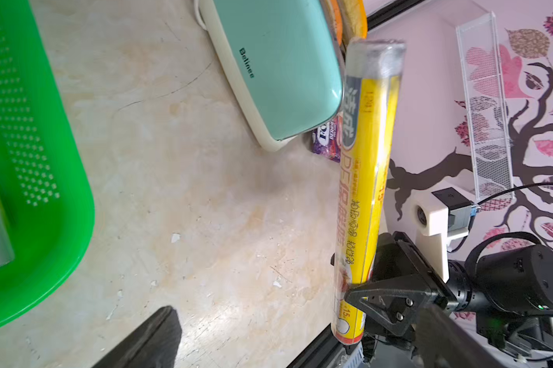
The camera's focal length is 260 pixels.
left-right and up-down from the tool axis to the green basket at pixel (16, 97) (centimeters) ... left by 21.9; up by 4.6
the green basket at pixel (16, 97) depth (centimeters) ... 20.4
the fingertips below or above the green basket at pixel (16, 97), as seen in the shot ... below
